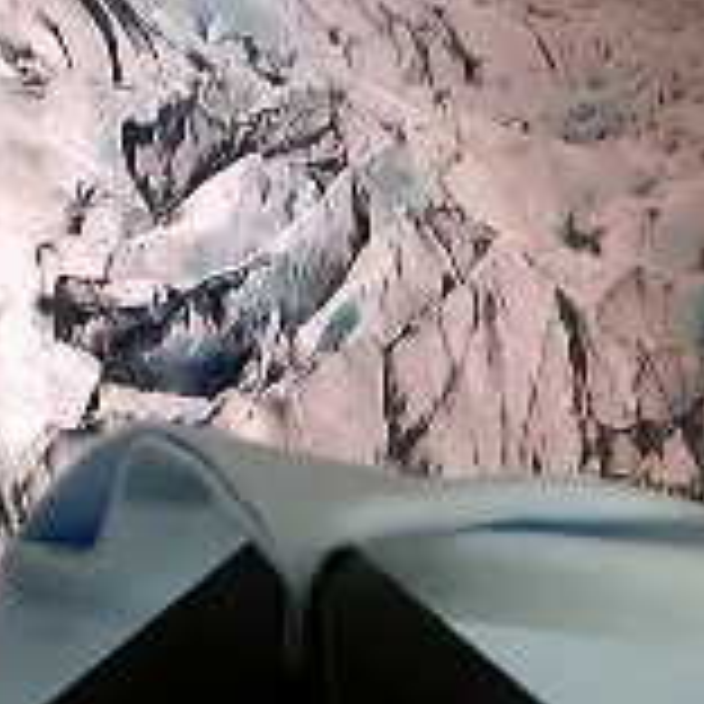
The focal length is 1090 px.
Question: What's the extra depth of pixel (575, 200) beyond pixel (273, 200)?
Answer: Approx. 68 millimeters.

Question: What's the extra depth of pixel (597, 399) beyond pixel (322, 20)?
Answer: Approx. 63 millimeters.

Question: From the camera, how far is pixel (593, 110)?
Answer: Approx. 377 millimeters.

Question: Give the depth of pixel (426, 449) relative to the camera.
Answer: Approx. 335 millimeters.

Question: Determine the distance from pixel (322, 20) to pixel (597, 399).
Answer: Approx. 158 millimeters.

